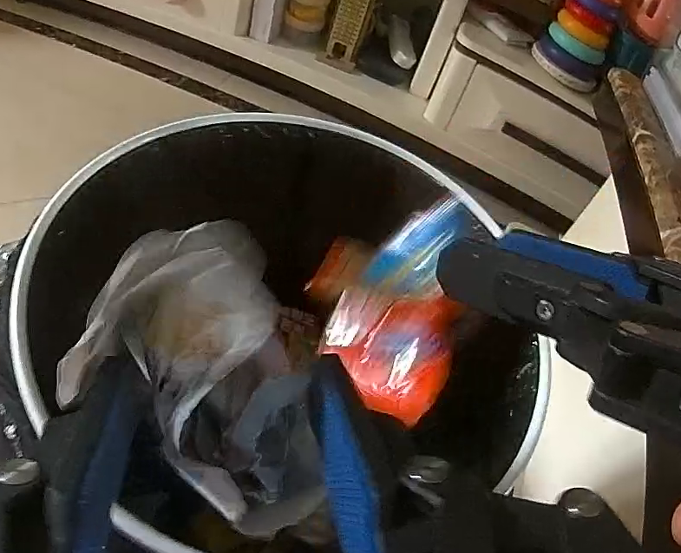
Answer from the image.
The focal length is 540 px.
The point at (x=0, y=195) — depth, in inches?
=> 35.1
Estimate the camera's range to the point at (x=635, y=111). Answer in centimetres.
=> 73.7
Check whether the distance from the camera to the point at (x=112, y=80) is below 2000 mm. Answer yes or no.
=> Yes.
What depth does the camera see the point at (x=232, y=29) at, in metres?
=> 1.021
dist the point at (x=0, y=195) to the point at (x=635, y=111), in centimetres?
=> 113.4
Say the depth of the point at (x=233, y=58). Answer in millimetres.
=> 1146
